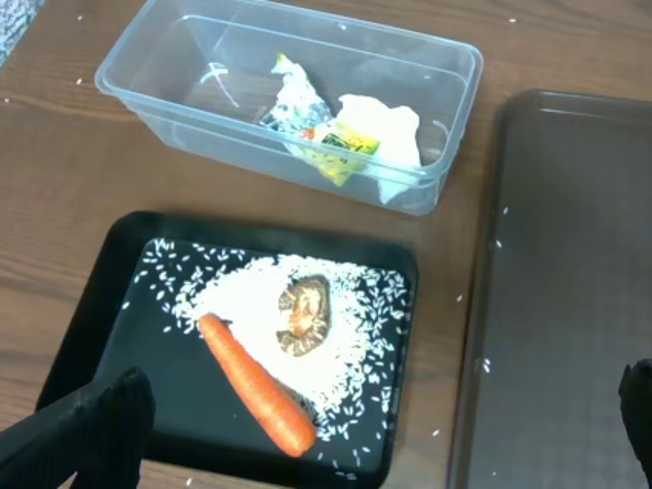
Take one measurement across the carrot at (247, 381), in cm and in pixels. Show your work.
Actual size ≈ 12.9 cm
Edge pixels: (200, 330), (309, 447)
Size in the image = √((309 − 200)² + (447 − 330)²) = 160 px
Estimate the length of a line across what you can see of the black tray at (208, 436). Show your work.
Actual size ≈ 27.0 cm
Edge pixels: (70, 325), (403, 373)
Size in the image = √((403 − 70)² + (373 − 325)²) = 336 px
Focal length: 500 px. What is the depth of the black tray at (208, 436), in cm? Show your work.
Depth = focal length × actual size / size in the image = 500 × 27.0 / 336 = 40.2 cm
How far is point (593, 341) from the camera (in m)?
0.396
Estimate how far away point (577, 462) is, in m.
0.361
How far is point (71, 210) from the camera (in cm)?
48.1
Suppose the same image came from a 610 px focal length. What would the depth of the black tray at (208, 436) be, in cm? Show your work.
Depth = focal length × actual size / size in the image = 610 × 27.0 / 336 = 49.0 cm
